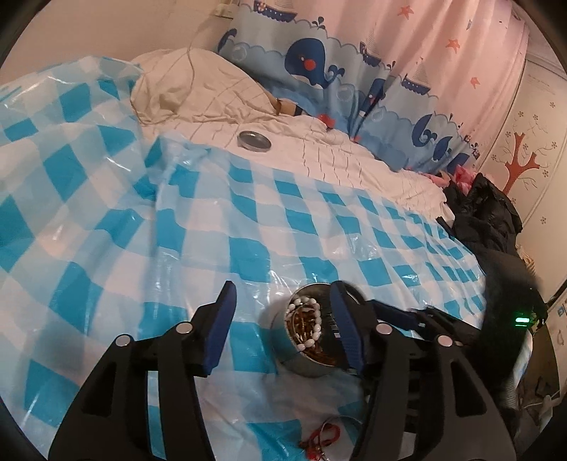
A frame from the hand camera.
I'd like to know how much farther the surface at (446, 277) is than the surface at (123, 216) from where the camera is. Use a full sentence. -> Compared with the surface at (123, 216), the surface at (446, 277) is farther from the lens by 20 centimeters.
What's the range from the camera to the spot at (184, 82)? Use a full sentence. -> The spot at (184, 82) has a depth from the camera of 52 centimeters.
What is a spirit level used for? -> A spirit level is used to check whether a surface is perfectly horizontal or vertical.
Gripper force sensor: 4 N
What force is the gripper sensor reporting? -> 4 N
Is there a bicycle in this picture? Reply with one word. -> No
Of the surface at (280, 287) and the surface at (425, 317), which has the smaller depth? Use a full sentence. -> Of the surface at (425, 317) and the surface at (280, 287), the one nearer the lens is the surface at (425, 317).
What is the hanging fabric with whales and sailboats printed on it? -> A curtain
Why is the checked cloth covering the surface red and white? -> The checked cloth is actually blue and white, not red and white.
